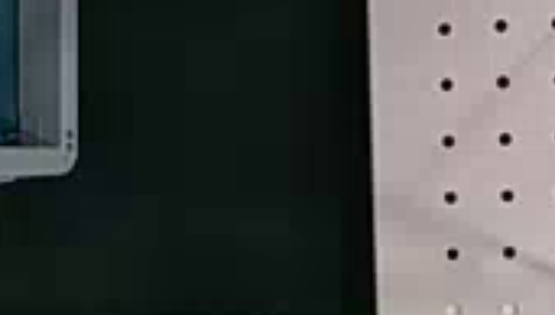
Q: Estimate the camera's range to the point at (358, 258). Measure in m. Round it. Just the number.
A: 0.39
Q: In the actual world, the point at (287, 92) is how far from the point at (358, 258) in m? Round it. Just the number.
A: 0.10
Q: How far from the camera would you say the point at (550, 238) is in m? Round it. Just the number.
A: 0.34
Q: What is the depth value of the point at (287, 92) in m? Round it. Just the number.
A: 0.40
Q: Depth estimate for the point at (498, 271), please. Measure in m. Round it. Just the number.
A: 0.35
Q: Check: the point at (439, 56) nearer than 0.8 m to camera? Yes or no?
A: yes
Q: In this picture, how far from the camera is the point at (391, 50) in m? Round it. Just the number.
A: 0.36
